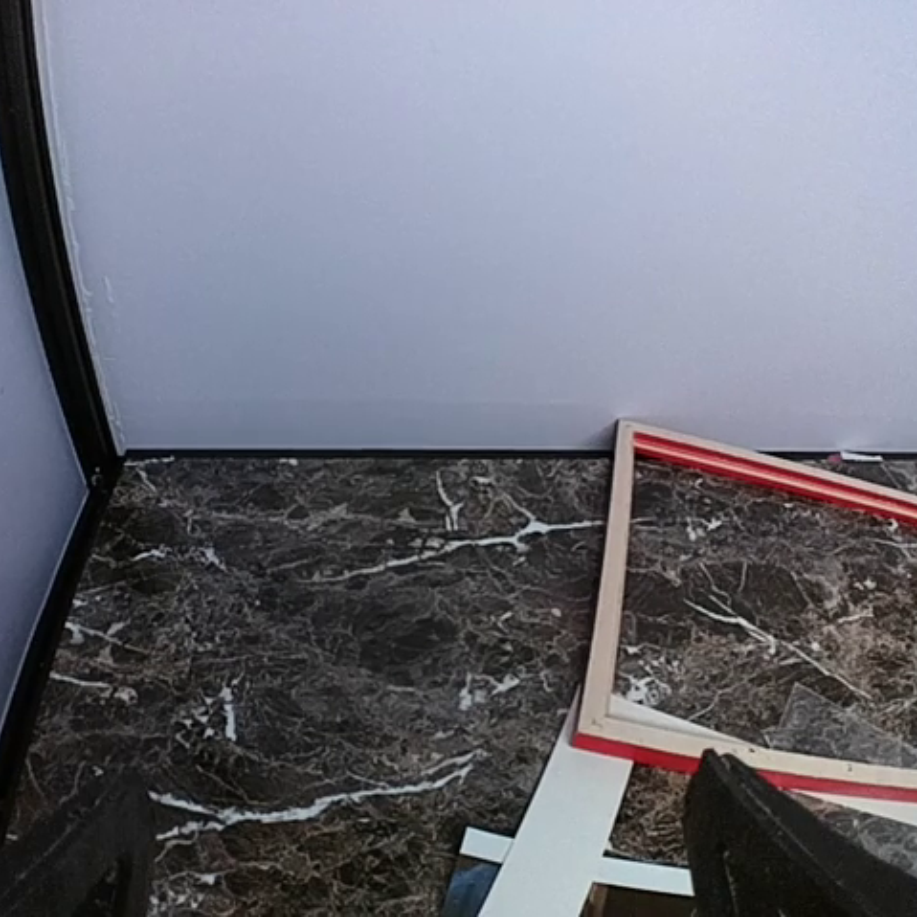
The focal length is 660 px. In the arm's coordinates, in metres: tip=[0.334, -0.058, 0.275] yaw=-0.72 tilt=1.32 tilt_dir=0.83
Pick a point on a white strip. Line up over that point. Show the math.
White strip: pixel (548, 870)
Where the gripper would land: below the picture
Offset right in the picture: about 0.090 m
Offset up in the picture: about 0.061 m
Picture right, in the arm's axes = (cos(yaw), sin(yaw)) = (cos(-0.72), sin(-0.72)) = (0.752, -0.659)
Picture up, in the arm's axes = (-sin(yaw), cos(yaw)) = (0.659, 0.752)
Move = offset right * picture right + offset up * picture up = 0.090 * (0.752, -0.659) + 0.061 * (0.659, 0.752) = (0.108, -0.013) m
Target = tip + move = (0.334, -0.058) + (0.108, -0.013) = (0.442, -0.071) m
Distance to move = sqrt(0.108^2 + (-0.013)^2) = 0.109 m
Lined up already (within 0.02 m)? 0.109 >= 0.02, so no
